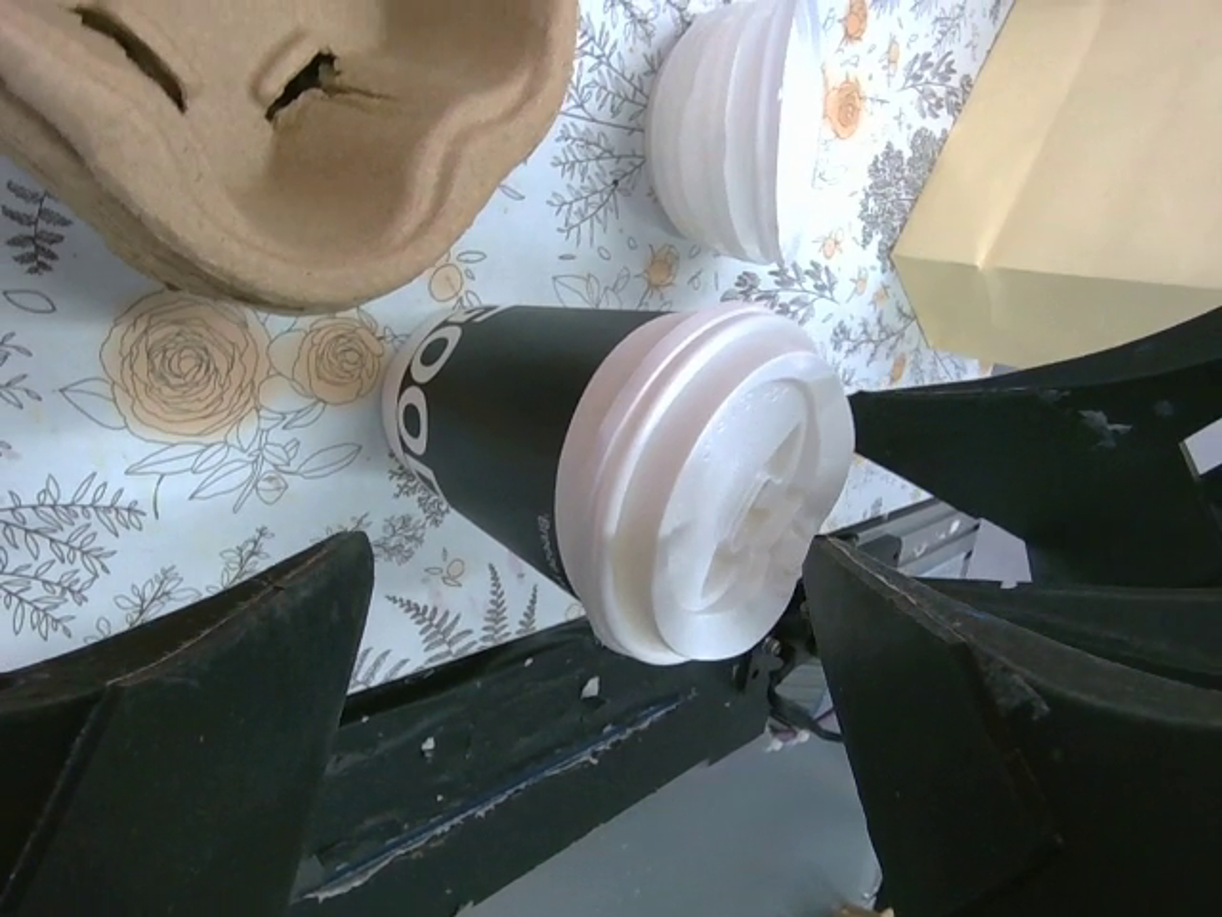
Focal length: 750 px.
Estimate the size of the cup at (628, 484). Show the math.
Actual size ≈ 11.4 cm
Edge pixels: (429, 486), (843, 483)
Size in pixels = √((843 − 429)² + (486 − 483)²) = 414 px
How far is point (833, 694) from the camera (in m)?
0.135
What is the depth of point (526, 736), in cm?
33.2
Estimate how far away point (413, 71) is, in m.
0.157
